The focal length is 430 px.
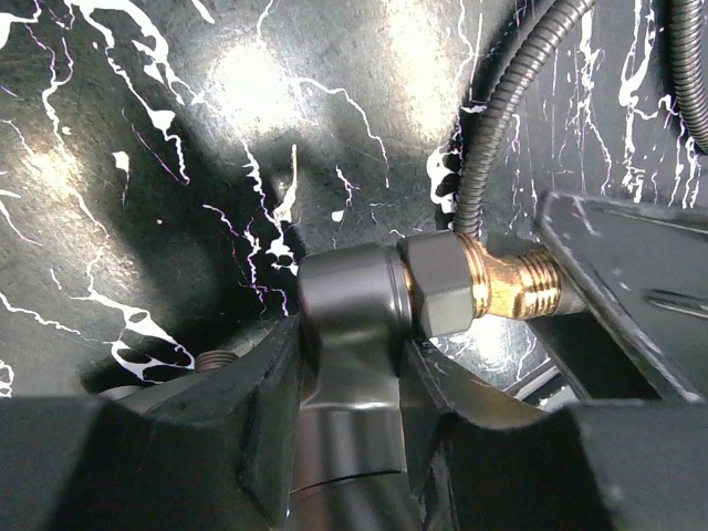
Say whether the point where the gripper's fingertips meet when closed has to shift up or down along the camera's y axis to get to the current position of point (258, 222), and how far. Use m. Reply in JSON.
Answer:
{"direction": "up", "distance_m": 0.039}

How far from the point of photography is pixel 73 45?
0.136 meters

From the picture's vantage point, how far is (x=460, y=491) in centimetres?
6.2

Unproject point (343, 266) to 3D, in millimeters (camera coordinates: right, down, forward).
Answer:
(-3, -1, 123)

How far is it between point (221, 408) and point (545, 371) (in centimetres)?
32.4

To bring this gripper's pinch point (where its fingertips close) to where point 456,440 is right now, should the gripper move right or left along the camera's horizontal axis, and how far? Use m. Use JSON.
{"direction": "right", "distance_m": 0.017}

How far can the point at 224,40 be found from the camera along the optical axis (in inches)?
5.99

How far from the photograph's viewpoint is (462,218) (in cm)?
22.1

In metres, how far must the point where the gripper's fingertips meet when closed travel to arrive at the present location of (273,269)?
0.064

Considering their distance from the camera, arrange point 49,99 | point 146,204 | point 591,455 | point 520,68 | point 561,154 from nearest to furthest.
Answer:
1. point 591,455
2. point 49,99
3. point 146,204
4. point 520,68
5. point 561,154

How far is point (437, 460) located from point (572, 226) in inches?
3.41

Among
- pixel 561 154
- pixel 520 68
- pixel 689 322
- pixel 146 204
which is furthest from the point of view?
pixel 561 154

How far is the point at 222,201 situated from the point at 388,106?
0.082 metres

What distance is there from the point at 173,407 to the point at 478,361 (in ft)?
0.834

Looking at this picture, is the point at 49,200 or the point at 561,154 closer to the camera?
the point at 49,200

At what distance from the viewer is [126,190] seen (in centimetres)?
16.0

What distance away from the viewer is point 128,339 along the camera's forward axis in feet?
0.604

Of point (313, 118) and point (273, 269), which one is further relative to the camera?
point (273, 269)

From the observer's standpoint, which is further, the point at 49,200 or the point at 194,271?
the point at 194,271

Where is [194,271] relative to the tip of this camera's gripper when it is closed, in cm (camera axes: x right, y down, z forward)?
(-6.7, -1.8, 3.4)

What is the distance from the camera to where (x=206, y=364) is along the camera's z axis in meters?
0.192

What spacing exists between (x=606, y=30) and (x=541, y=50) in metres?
0.063

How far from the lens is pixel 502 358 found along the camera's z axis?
30.5 centimetres

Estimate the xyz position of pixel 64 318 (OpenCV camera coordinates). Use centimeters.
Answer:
(-11.5, 1.9, 17.0)

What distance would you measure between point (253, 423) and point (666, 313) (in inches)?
4.32

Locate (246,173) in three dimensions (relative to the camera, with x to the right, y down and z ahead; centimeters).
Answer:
(-4.5, -3.9, 17.5)

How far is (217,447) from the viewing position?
0.181 ft
